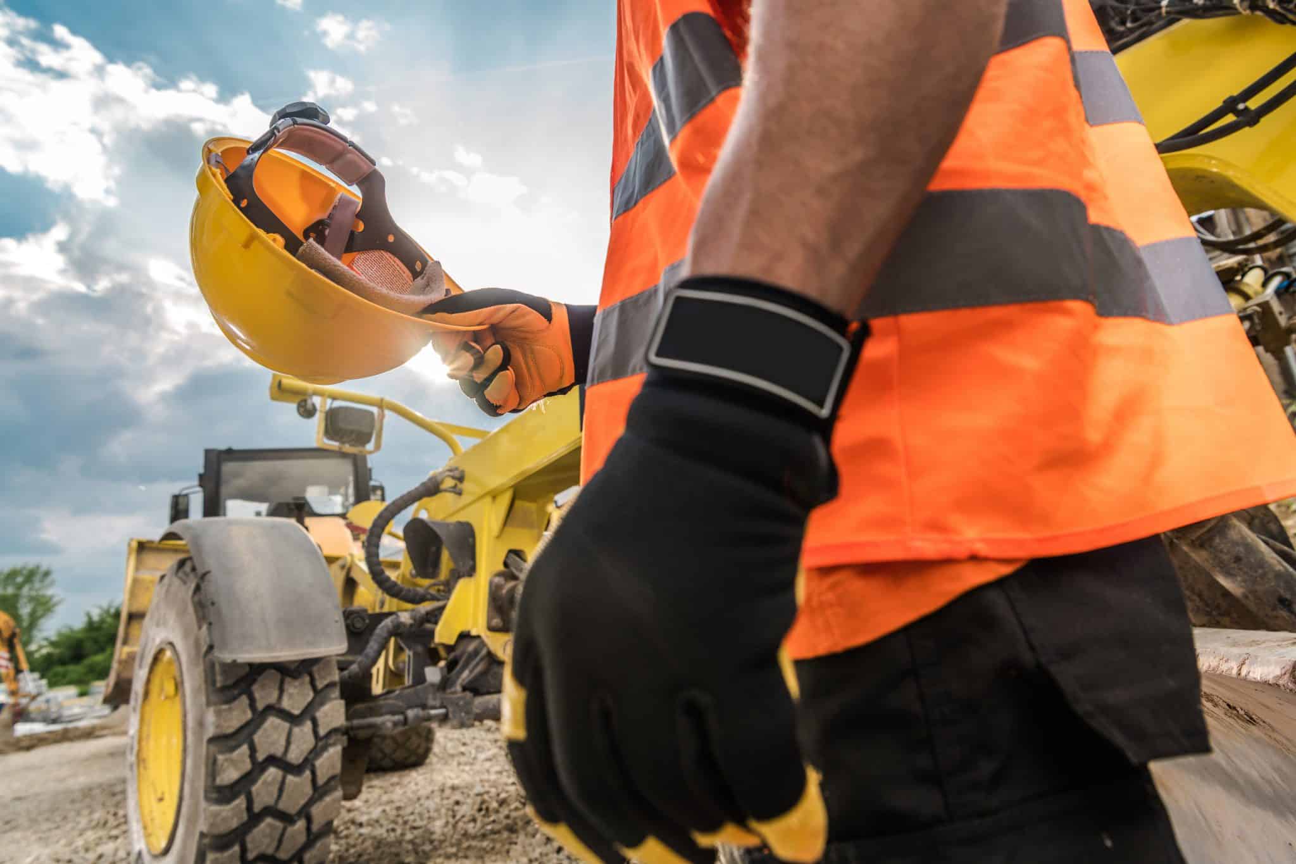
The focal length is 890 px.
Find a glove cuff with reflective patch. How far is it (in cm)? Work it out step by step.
Pixel: (757, 346)
Edges: (659, 318), (850, 372)
Size in the image = √((850 − 659)² + (372 − 318)²) = 198 px
Actual size ≈ 7.6 cm
Depth = focal length × actual size ÷ size in the image = 890 × 7.6 ÷ 198 = 34.2 cm
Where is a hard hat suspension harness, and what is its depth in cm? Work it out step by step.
Pixel: (345, 219)
Edges: (264, 133), (423, 307)
Size in the image = √((423 − 264)² + (307 − 133)²) = 236 px
Actual size ≈ 23.7 cm
Depth = focal length × actual size ÷ size in the image = 890 × 23.7 ÷ 236 = 89.4 cm
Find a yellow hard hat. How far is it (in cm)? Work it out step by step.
Pixel: (309, 253)
Edges: (228, 138), (389, 367)
Size in the image = √((389 − 228)² + (367 − 138)²) = 280 px
Actual size ≈ 25.0 cm
Depth = focal length × actual size ÷ size in the image = 890 × 25.0 ÷ 280 = 79.5 cm
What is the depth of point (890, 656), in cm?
37.5
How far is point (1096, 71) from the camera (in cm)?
48.0
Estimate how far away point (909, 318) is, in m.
0.383
